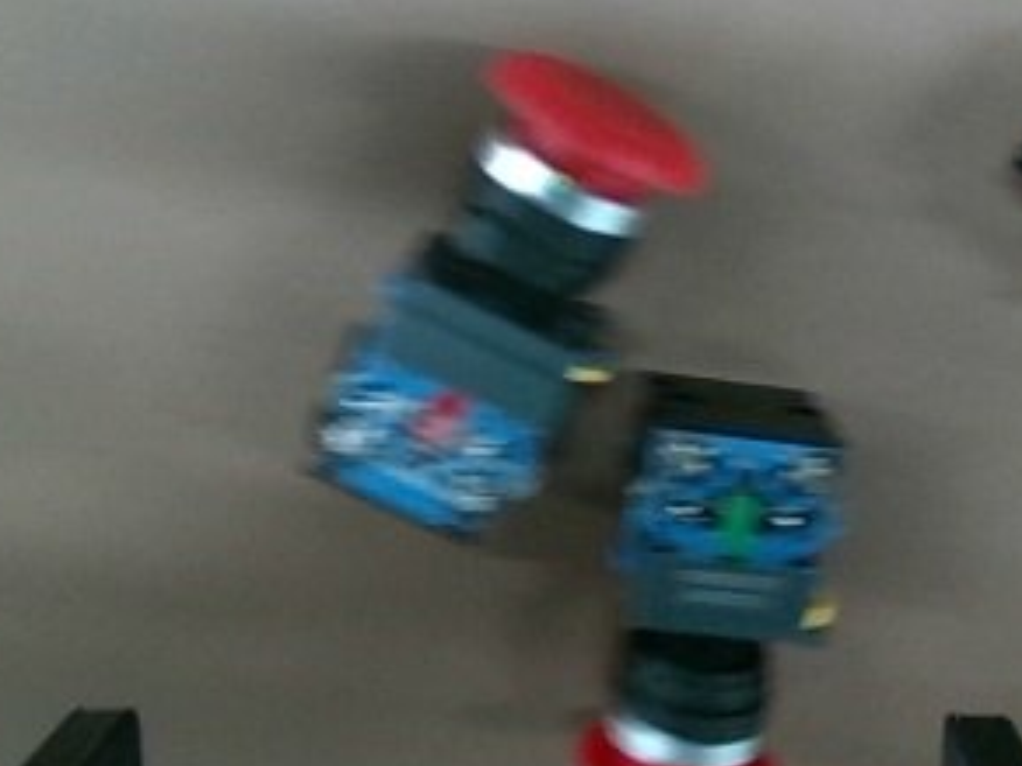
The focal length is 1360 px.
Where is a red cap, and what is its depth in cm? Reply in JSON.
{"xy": [575, 120], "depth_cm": 21.5}
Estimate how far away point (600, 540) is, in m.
0.267
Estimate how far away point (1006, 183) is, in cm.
25.8
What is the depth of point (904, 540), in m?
0.275
